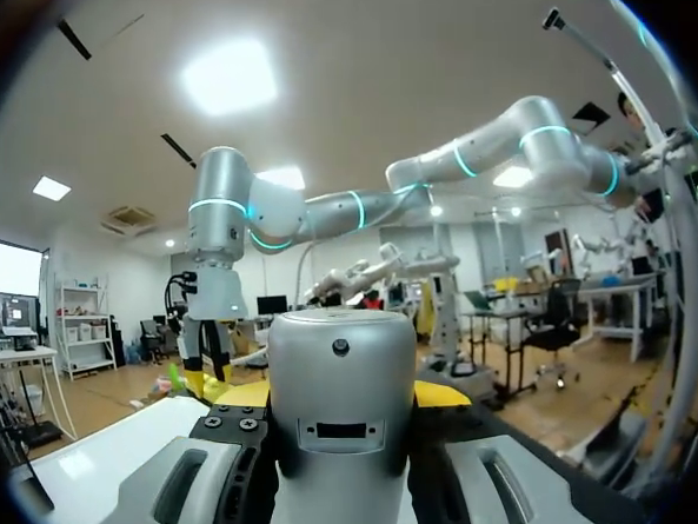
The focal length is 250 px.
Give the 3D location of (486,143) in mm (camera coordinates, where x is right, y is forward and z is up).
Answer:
(281, 414, 248)

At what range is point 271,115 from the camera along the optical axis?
6.350 ft

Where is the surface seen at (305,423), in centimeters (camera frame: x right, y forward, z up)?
(-1.4, 6.6, -5.1)

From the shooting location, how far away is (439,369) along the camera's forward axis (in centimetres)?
199.0

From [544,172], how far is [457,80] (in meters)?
1.98

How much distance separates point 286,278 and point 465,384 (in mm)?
4005

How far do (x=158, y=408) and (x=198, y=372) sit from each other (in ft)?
0.70

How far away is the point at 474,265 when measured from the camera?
5049 millimetres

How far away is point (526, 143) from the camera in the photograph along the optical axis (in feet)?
1.12

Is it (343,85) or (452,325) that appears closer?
(343,85)

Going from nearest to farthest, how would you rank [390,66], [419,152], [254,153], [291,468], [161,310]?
[291,468] → [390,66] → [254,153] → [419,152] → [161,310]

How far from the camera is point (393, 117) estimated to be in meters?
2.15

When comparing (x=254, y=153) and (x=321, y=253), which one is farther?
(x=321, y=253)

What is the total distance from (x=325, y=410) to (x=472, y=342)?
251.7 centimetres

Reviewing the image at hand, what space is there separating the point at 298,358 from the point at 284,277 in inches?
196.74

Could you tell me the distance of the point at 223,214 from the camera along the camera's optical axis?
1.082 feet

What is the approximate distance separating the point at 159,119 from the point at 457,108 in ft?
9.16

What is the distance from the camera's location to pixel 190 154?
213.0 centimetres

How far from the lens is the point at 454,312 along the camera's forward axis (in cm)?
202.6

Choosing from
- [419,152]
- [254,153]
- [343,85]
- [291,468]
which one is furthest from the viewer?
[419,152]

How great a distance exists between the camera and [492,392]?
1.58 m

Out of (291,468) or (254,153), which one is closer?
(291,468)

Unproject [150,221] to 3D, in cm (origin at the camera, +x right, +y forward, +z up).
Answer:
(-348.4, 332.2, 76.5)
